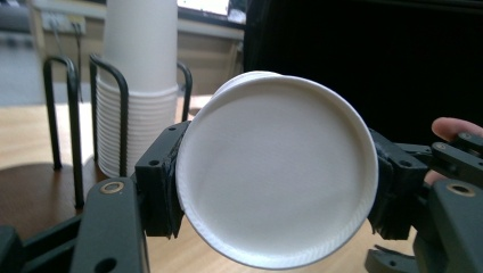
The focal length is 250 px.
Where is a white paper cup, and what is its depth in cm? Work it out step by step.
Pixel: (276, 171)
Opposite edges: (195, 118), (359, 227)
Apparent size = sqrt((359 - 195)^2 + (227 - 118)^2) = 197 px
Actual size ≈ 6.1 cm
Distance from the camera = focal length * actual size / apparent size = 250 * 6.1 / 197 = 7.7 cm
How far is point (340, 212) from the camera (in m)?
0.079
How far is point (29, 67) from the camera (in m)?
1.885
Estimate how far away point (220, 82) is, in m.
1.983
